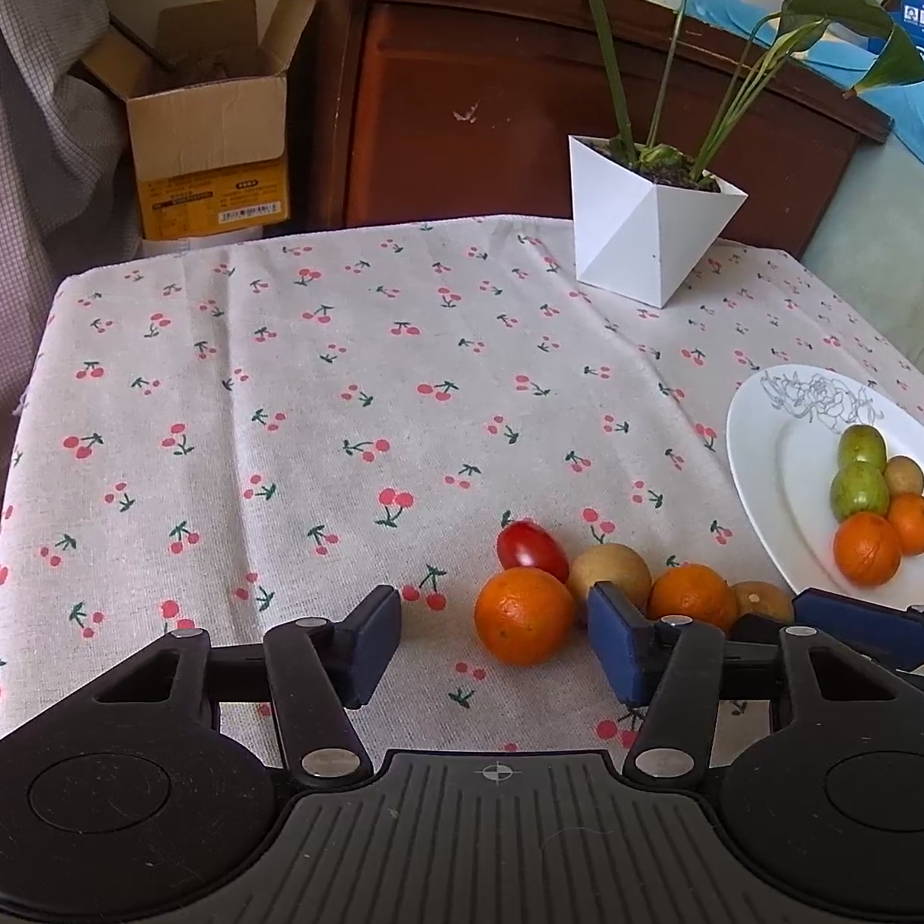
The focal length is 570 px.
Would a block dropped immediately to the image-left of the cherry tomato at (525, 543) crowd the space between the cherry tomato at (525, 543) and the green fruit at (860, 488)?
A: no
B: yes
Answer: A
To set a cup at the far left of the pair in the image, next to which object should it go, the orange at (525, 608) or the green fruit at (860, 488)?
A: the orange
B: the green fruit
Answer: A
